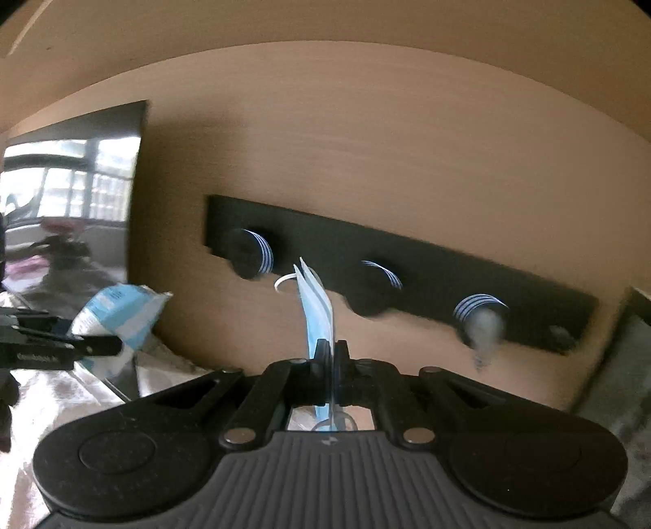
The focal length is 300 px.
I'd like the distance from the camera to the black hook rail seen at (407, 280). 29.3cm.
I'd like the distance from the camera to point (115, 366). 21.4cm.
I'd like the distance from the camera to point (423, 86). 23.7cm.
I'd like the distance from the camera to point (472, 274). 26.9cm.
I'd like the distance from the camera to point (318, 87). 26.6cm.
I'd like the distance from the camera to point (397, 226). 28.9cm.
